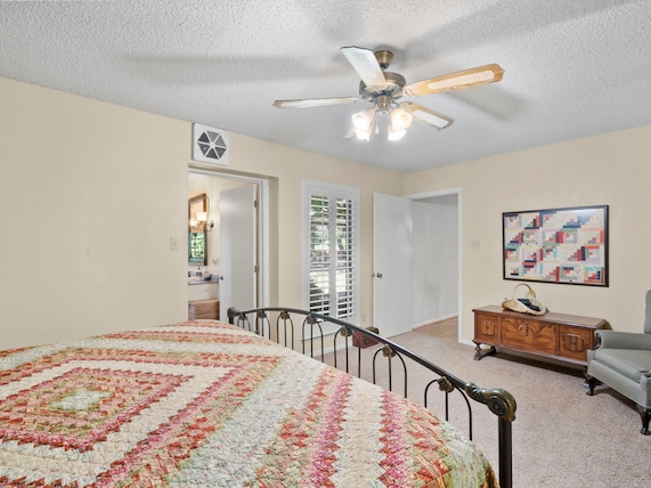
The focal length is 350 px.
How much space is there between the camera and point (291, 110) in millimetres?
2841

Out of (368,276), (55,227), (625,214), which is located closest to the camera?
(55,227)

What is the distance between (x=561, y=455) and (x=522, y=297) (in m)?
2.18

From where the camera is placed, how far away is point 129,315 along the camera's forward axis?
2890 millimetres

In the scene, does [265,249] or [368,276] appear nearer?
[265,249]

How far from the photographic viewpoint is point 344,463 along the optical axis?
871 millimetres

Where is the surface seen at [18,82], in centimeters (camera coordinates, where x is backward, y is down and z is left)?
(-241, -109, 207)

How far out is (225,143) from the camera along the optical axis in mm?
3370

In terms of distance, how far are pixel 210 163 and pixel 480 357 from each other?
11.5 feet

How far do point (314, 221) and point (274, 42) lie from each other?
236cm

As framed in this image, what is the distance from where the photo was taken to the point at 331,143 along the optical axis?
3736mm

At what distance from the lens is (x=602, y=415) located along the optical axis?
2.53 metres

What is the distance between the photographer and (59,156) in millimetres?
2576

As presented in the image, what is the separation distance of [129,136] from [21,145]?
683 millimetres

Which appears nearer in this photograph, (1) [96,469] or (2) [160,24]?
(1) [96,469]

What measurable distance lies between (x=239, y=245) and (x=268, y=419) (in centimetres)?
337

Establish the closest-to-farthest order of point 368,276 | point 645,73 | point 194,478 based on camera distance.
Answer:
point 194,478, point 645,73, point 368,276

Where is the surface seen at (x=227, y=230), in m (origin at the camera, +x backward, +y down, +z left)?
(-4.63, -0.17, 1.29)

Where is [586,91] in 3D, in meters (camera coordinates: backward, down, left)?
(-2.44, -1.08, -1.86)

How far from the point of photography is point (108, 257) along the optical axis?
278 cm

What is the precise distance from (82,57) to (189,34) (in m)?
0.76

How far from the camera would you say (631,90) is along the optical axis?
2423 millimetres

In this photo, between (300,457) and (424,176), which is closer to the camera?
(300,457)
